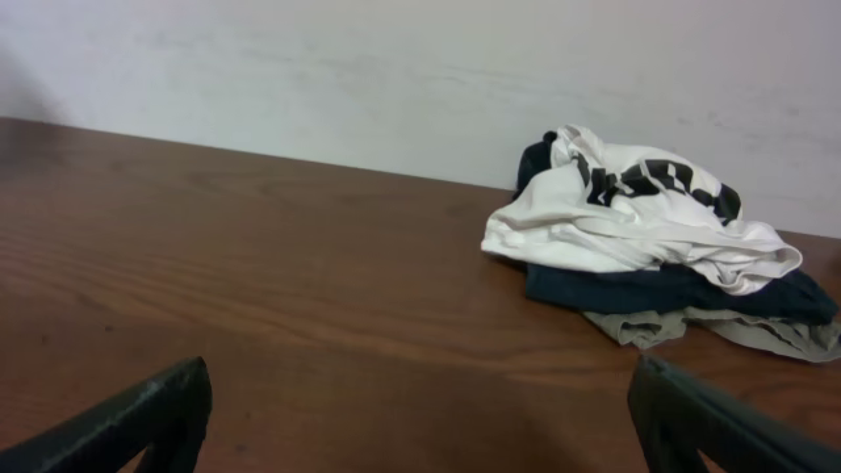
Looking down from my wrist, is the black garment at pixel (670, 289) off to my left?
no
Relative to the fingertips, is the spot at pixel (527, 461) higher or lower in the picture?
In the picture, the spot at pixel (527, 461) appears lower than the fingertips.
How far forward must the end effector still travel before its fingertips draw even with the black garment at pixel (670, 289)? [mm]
Still 237 millimetres.
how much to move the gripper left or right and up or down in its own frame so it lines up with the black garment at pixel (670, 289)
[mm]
Shift 214 millimetres right and 120 millimetres down.
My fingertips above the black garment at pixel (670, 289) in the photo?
No.
